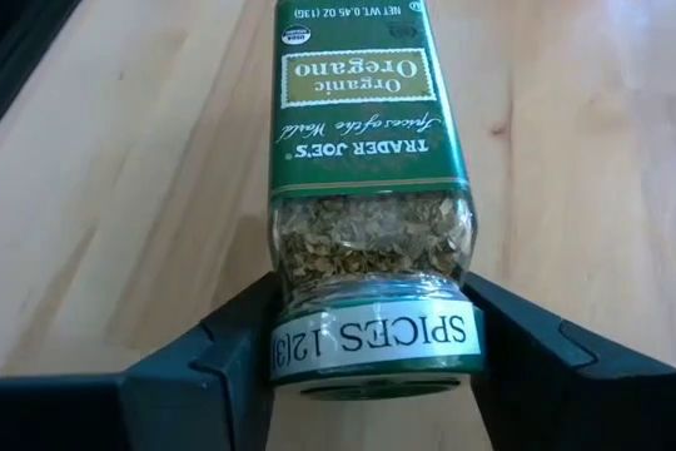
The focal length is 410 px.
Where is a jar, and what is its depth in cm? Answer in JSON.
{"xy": [378, 333], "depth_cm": 6.6}
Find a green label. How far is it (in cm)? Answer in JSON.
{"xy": [363, 137], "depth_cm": 8.2}
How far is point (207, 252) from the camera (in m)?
0.128
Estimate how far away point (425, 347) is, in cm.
6.6
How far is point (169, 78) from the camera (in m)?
0.161
